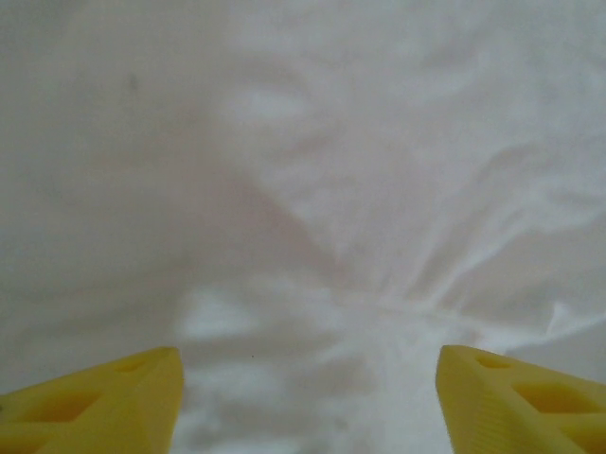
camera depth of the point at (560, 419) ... 59 millimeters.
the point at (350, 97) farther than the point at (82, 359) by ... 32 millimeters.
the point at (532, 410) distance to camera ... 61 millimeters.
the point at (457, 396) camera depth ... 83 millimeters.
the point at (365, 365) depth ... 170 millimeters.
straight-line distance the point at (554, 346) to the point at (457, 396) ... 169 millimeters.
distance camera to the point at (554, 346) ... 209 millimeters.
